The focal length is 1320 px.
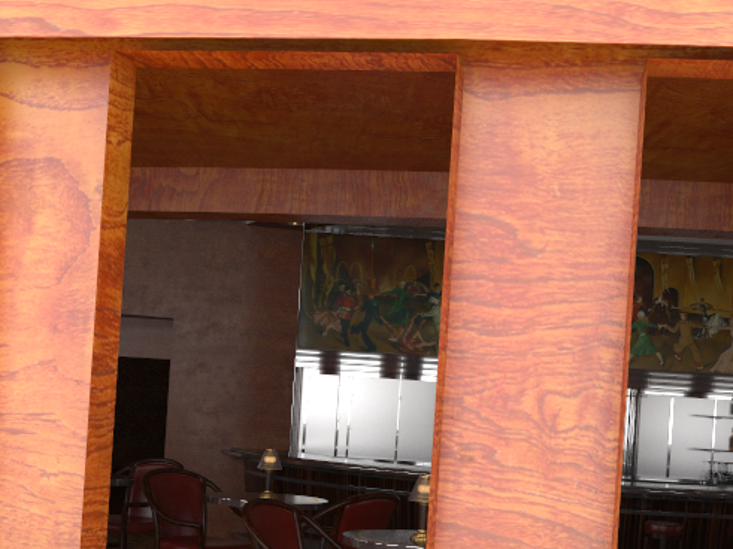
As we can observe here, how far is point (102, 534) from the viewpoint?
3264mm

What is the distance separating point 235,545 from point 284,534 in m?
1.43

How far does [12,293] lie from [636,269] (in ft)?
40.6

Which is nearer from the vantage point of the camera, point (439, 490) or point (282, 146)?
point (439, 490)

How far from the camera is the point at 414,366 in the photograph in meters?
15.0

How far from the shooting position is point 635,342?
1507 cm

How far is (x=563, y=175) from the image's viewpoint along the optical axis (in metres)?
3.18

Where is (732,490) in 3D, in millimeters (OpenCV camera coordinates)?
(3407, 2006, 12220)

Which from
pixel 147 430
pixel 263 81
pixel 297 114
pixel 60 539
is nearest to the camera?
pixel 60 539

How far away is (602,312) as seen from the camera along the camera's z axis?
314 cm

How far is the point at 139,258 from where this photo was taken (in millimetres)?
14678

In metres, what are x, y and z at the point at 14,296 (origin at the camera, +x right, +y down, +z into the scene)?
(-0.91, 0.06, 3.42)

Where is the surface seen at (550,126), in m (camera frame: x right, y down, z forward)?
(0.44, -0.35, 3.20)

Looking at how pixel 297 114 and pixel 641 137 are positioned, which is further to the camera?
pixel 297 114

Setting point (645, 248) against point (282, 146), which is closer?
point (282, 146)

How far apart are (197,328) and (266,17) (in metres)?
11.9

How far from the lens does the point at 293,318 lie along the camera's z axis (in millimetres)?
15024

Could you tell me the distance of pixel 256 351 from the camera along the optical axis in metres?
14.8

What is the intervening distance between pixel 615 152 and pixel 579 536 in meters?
0.91

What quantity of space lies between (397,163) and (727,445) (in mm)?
10647

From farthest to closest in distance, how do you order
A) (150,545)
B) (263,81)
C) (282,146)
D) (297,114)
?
1. (150,545)
2. (282,146)
3. (297,114)
4. (263,81)

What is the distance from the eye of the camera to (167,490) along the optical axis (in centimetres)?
715

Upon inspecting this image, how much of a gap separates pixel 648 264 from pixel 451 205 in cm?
1239
